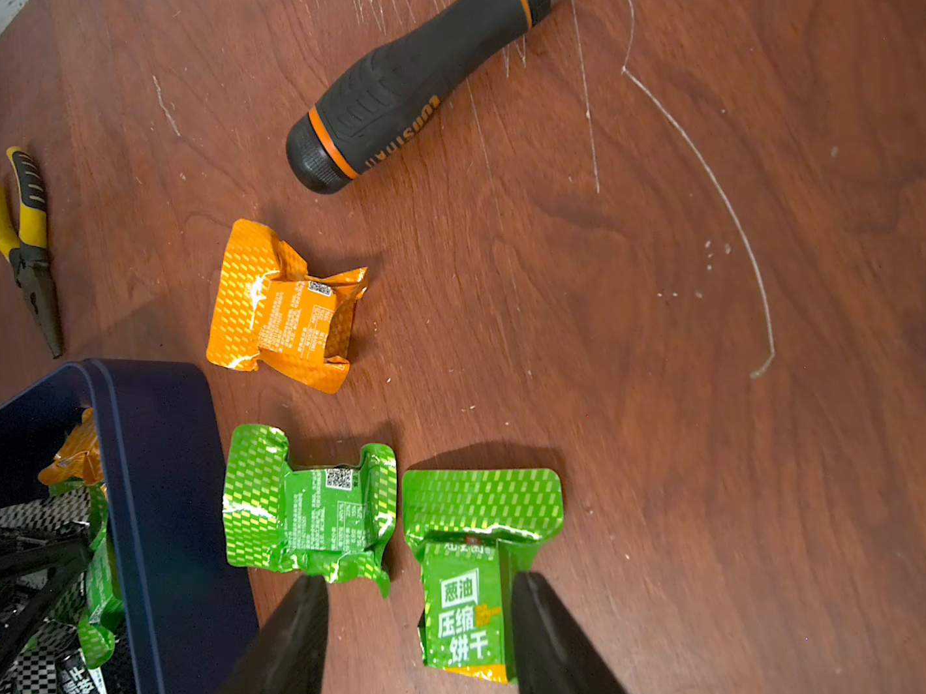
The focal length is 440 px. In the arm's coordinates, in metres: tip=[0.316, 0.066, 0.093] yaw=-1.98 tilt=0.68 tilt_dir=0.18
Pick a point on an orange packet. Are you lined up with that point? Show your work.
Orange packet: pixel (284, 314)
Where the gripper would land if lowered vertically: (508, 522)
Error right in the image ~ -0.103 m
Error up in the image ~ 0.075 m
Image right, in the arm's axes = (cos(yaw), sin(yaw)) = (cos(-1.98), sin(-1.98)) = (-0.398, -0.917)
Image up, in the arm's axes = (-sin(yaw), cos(yaw)) = (0.917, -0.398)
Move = error right * image right + error up * image up = -0.103 * (-0.398, -0.917) + 0.075 * (0.917, -0.398) = (0.110, 0.065) m
Target = tip + move = (0.316, 0.066) + (0.110, 0.065) = (0.426, 0.131) m
Distance to move = sqrt(0.110**2 + 0.065**2) = 0.128 m
Lined up (within 0.02 m)? 0.128 >= 0.02, so no
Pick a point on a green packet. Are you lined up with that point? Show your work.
Green packet: pixel (310, 520)
Where the gripper would land if lowered vertically: (508, 522)
Error right in the image ~ -0.086 m
Error up in the image ~ -0.009 m
Image right, in the arm's axes = (cos(yaw), sin(yaw)) = (cos(-1.98), sin(-1.98)) = (-0.398, -0.917)
Image up, in the arm's axes = (-sin(yaw), cos(yaw)) = (0.917, -0.398)
Move = error right * image right + error up * image up = -0.086 * (-0.398, -0.917) + (-0.009) * (0.917, -0.398) = (0.026, 0.082) m
Target = tip + move = (0.316, 0.066) + (0.026, 0.082) = (0.342, 0.148) m
Distance to move = sqrt(0.026**2 + 0.082**2) = 0.086 m
Lined up (within 0.02 m)? 0.086 >= 0.02, so no
